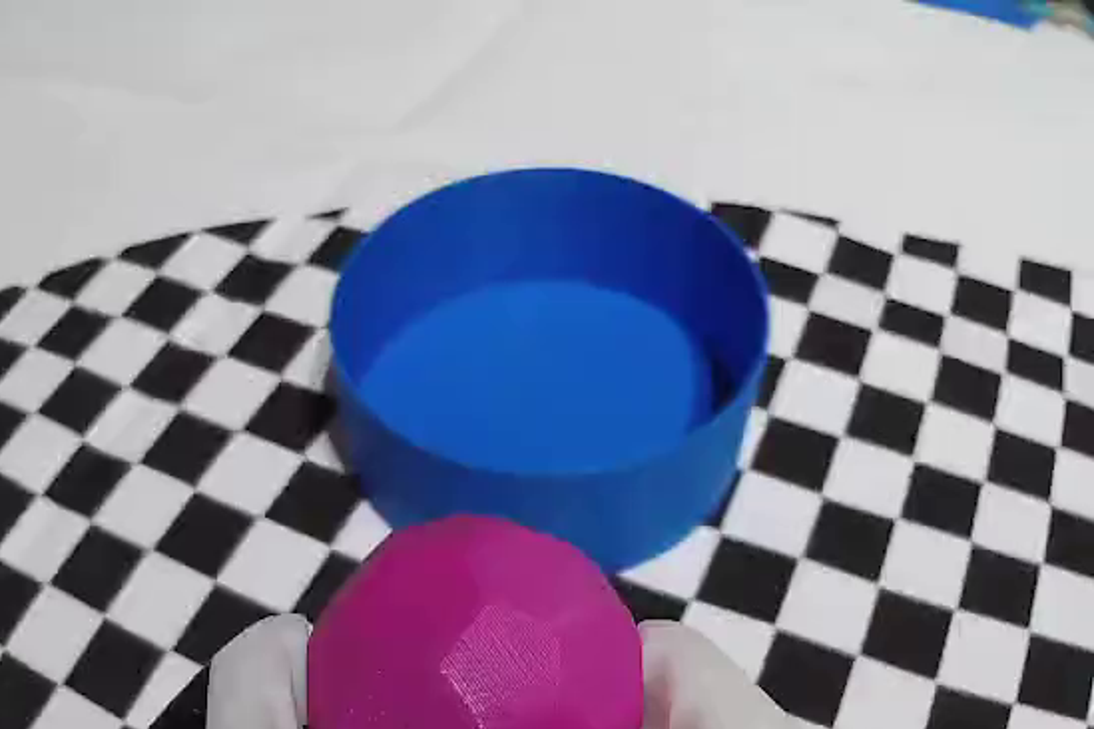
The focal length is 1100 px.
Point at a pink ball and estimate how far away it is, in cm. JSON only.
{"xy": [477, 666], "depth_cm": 11.0}
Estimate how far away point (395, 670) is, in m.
0.112
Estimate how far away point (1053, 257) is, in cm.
31.2
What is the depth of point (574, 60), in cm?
38.1
